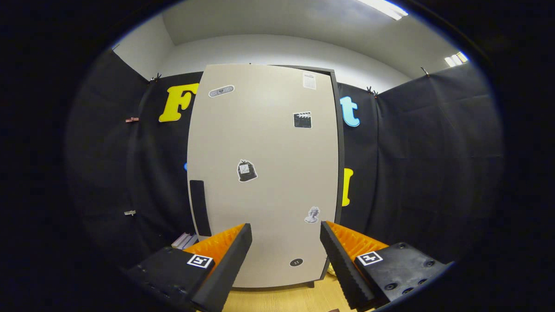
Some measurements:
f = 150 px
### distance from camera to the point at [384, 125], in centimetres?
87.9 centimetres

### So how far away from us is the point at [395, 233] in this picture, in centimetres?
61.7 centimetres

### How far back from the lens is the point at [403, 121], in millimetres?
708 millimetres

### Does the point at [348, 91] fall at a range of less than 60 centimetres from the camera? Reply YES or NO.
NO

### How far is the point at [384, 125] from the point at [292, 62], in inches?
34.2 inches

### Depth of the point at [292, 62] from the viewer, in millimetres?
947 millimetres

